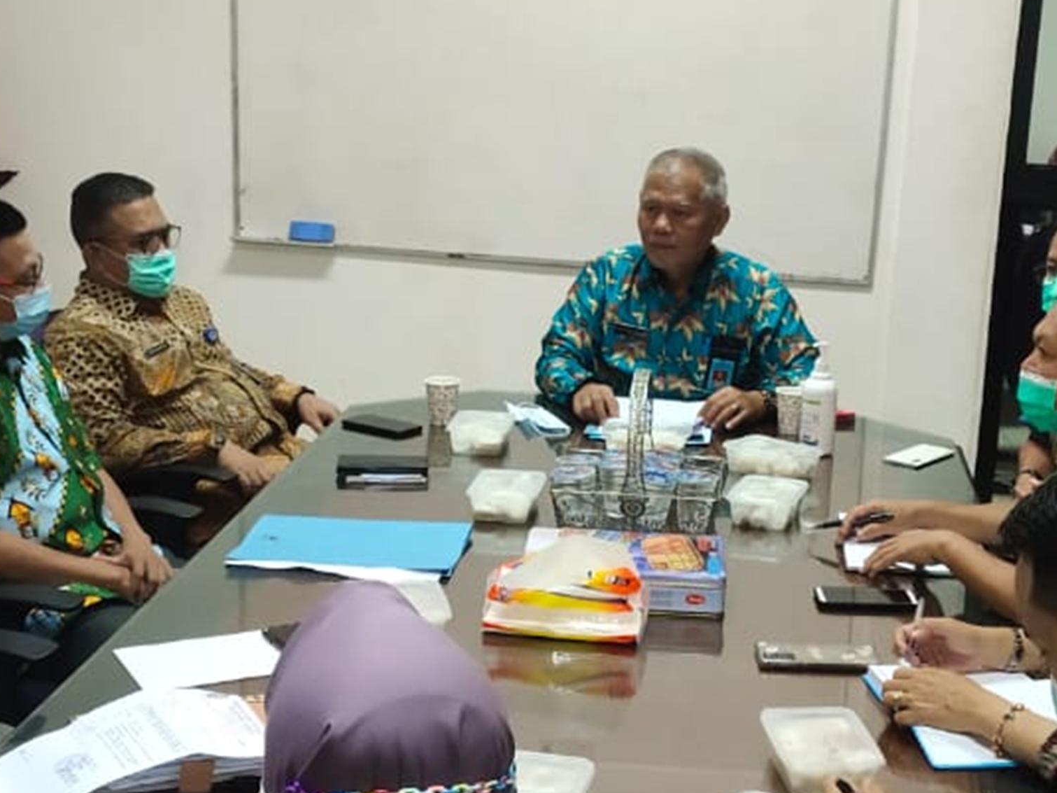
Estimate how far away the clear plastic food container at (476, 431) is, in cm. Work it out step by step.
Opposite edges: (447, 429), (512, 429)
Actual size ~ 12.7 cm
Size in pixels = 512 - 447 = 65 px
Focal length ~ 1430 px
Distance = focal length * actual size / size in pixels = 1430 * 12.7 / 65 = 279.4 cm
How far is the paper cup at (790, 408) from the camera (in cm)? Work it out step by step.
Opposite edges: (789, 385), (788, 438)
Actual size ~ 10.6 cm
Size in pixels = sqrt((789 - 788)**2 + (438 - 385)**2) = 53 px
Distance = focal length * actual size / size in pixels = 1430 * 10.6 / 53 = 286.0 cm
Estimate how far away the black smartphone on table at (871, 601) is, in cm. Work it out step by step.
Opposite edges: (812, 598), (917, 601)
Actual size ~ 14.3 cm
Size in pixels = sqrt((917 - 812)**2 + (601 - 598)**2) = 105 px
Distance = focal length * actual size / size in pixels = 1430 * 14.3 / 105 = 194.8 cm
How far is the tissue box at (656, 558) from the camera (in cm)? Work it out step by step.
Opposite edges: (525, 550), (725, 562)
Actual size ~ 26.6 cm
Size in pixels = sqrt((725 - 525)**2 + (562 - 550)**2) = 200 px
Distance = focal length * actual size / size in pixels = 1430 * 26.6 / 200 = 190.2 cm
